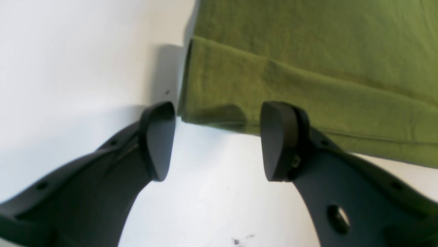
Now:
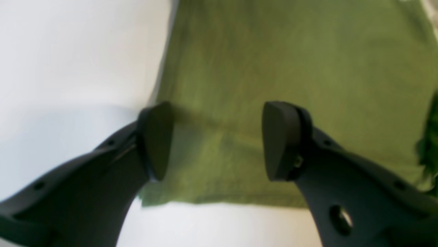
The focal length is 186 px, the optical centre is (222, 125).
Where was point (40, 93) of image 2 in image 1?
[89, 12]
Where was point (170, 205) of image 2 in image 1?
[214, 132]
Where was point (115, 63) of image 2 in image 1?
out of view
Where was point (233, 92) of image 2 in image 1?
[276, 19]
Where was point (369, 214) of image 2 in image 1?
on the gripper
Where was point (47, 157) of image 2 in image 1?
[98, 74]
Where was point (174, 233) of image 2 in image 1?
[218, 160]
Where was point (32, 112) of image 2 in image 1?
[83, 30]
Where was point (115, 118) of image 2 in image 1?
[158, 40]
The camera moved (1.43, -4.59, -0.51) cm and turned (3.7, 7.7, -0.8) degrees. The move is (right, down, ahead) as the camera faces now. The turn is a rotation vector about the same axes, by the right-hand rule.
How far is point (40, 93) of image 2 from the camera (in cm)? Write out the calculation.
Match in image 1: (89, 12)
Lens distortion: small
Without the rotation = (89, 12) rotated by (-3.7, -7.7, 0.8) degrees = (55, 14)
Parallax in y = 14 - 93 = -79 px
Pixels from centre = 14 - 125 = -111 px
Depth = (focal length * move down - pixels from centre * move ahead) / parallax = (186 * (-4.59) - (-111) * (-0.51)) / (-79) = (-853.74 - 56.61) / (-79) = -910.35 / (-79) = 11.5 cm
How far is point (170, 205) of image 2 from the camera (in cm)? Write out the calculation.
Match in image 1: (214, 132)
Lens distortion: small
Without the rotation = (214, 132) rotated by (-3.7, -7.7, 0.8) degrees = (188, 144)
Parallax in y = 144 - 205 = -61 px
Pixels from centre = 144 - 125 = 19 px
Depth = (focal length * move down - pixels from centre * move ahead) / parallax = (186 * (-4.59) - 19 * (-0.51)) / (-61) = (-853.74 - (-9.69)) / (-61) = -844.05 / (-61) = 13.8 cm
